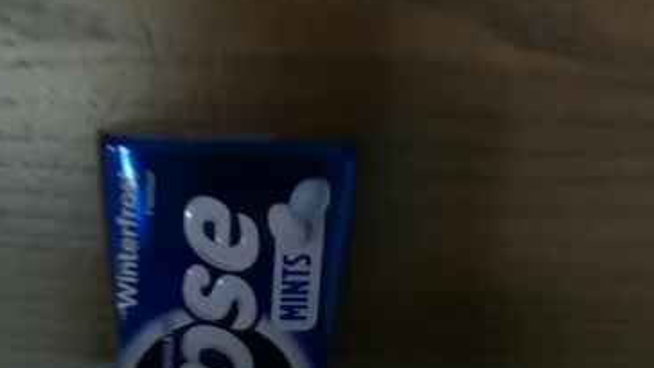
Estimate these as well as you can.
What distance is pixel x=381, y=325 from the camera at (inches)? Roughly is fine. 4 inches
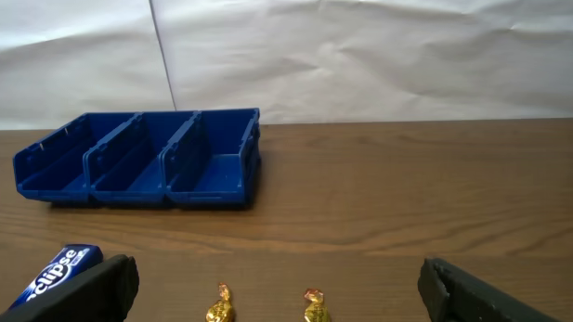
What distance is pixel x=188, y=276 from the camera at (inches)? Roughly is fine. 12 inches
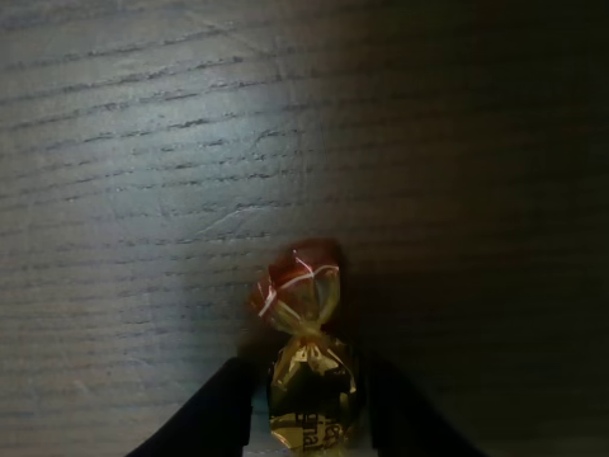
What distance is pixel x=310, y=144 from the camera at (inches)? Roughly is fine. 3 inches
